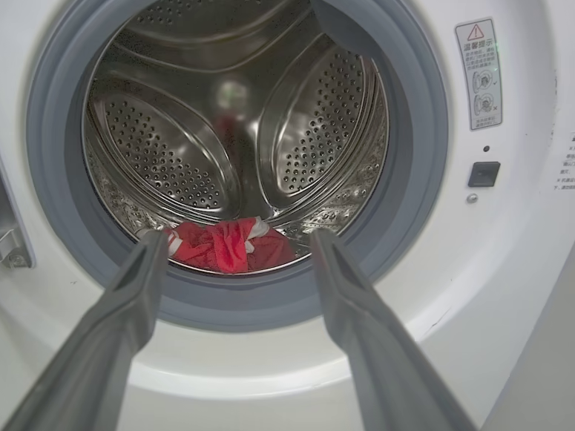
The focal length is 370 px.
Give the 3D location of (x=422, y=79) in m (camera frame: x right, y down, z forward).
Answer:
(0.099, -0.100, 0.280)

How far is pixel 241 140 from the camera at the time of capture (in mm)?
722

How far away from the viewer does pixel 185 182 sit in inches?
28.62

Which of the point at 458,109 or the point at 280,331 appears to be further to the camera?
the point at 280,331

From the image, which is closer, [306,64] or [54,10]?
[54,10]

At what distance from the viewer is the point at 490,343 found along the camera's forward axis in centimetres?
40.2

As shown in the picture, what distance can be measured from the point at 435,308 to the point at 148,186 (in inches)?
21.77

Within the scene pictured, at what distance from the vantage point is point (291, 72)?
2.222 feet

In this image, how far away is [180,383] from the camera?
1.284 ft

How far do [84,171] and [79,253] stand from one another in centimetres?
7.7

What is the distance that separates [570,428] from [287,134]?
70.1 centimetres

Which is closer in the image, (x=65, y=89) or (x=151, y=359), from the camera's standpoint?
(x=65, y=89)

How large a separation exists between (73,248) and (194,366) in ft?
0.610

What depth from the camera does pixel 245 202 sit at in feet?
2.528

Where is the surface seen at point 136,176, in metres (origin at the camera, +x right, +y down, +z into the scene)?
(-0.295, -0.078, 0.692)

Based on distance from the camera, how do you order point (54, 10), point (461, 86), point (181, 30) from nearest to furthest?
point (54, 10) → point (461, 86) → point (181, 30)

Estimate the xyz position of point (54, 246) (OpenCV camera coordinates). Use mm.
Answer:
(-209, 28, 307)

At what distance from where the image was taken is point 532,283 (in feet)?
1.206

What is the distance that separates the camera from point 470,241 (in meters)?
0.357

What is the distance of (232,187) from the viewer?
75.5cm

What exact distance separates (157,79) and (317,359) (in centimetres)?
53.7

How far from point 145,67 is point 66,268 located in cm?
44.3

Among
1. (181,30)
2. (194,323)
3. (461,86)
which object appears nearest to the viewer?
(461,86)
